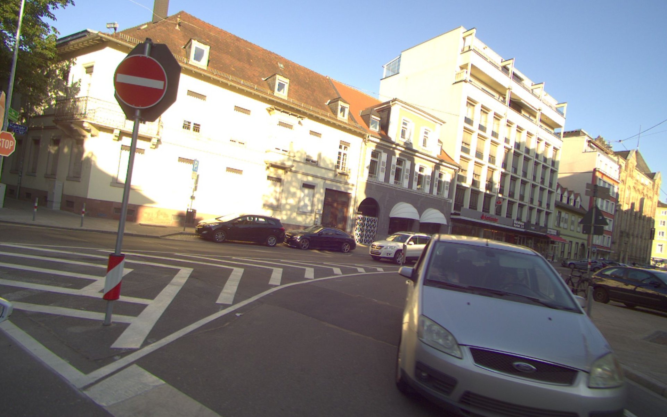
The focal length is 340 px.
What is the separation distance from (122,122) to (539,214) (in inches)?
1936

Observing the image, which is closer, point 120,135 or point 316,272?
point 316,272

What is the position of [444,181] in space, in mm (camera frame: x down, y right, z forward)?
(-2537, 10736, 33370)

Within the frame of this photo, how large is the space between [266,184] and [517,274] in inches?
759

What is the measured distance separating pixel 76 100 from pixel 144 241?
1030 centimetres

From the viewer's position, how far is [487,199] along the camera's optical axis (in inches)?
1559

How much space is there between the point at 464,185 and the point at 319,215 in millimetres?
18197

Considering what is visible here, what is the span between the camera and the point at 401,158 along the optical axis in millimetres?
29500

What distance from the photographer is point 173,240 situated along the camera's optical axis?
14.6m

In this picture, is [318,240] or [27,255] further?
[318,240]

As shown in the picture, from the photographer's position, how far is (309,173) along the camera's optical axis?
24002mm

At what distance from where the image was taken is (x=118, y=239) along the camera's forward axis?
12.2m

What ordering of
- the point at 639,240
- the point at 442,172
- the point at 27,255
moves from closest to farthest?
the point at 27,255, the point at 442,172, the point at 639,240

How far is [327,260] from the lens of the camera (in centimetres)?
1501

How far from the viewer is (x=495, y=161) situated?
39.0 meters

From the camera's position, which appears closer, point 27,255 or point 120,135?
point 27,255

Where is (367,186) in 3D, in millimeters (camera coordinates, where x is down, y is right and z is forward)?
(-1665, 2741, 27331)

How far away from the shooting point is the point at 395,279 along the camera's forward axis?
38.7 feet

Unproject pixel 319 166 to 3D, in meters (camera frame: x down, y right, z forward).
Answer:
(-2.87, -1.02, 24.46)

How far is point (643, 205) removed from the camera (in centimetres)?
7465

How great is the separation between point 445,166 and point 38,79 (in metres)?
29.6

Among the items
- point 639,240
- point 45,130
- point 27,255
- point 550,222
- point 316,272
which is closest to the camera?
point 27,255

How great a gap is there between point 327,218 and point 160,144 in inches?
473
